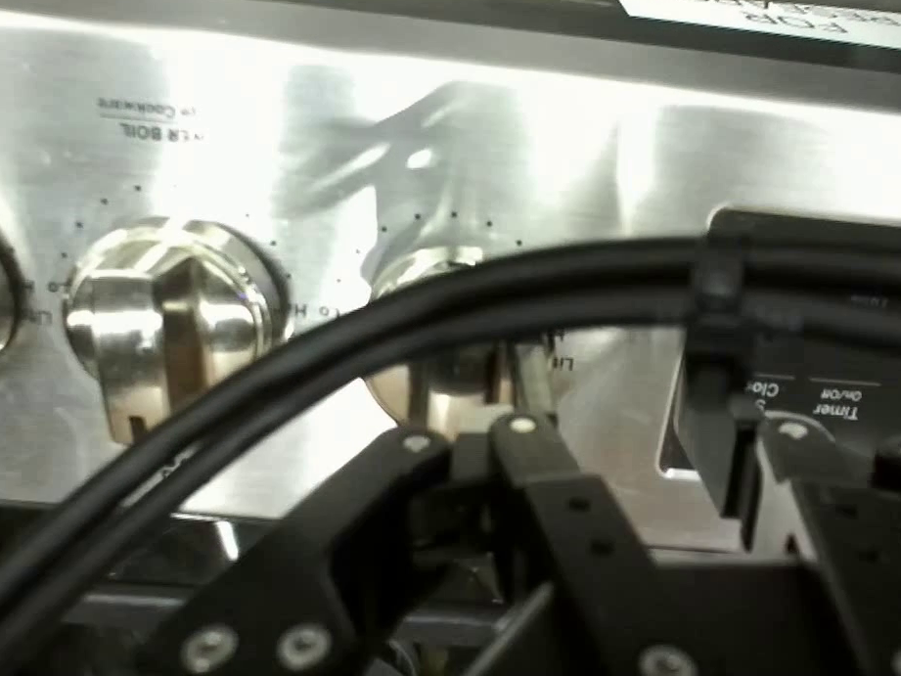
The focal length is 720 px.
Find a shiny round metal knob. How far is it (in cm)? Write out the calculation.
Location: (175, 295)
Edge pixels: (81, 362), (253, 249)
Span in pixels = sqrt((253 - 81)^2 + (362 - 249)^2) = 206 px
True span ≈ 4.8 cm
Distance from the camera = focal length * true span / span in pixels = 720 * 4.8 / 206 = 16.8 cm
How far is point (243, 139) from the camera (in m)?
0.176
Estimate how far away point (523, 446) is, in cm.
12.2
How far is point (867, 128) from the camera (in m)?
0.177
